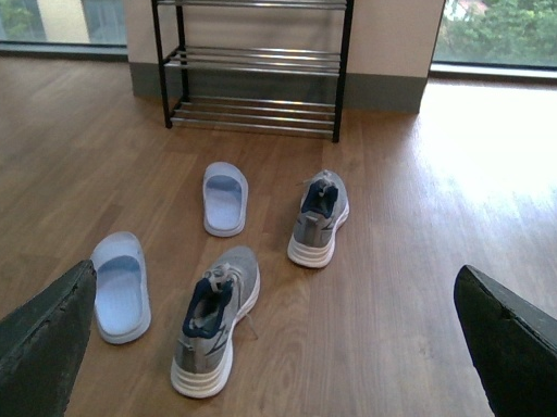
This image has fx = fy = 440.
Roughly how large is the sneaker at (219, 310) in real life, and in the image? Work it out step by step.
Actual size ≈ 26.7 cm
Edge pixels: (188, 395), (243, 246)
Size in the image = sqrt((243 - 188)^2 + (395 - 246)^2) = 159 px
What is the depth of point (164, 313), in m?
0.752
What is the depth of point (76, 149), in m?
1.225
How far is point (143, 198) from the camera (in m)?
1.029
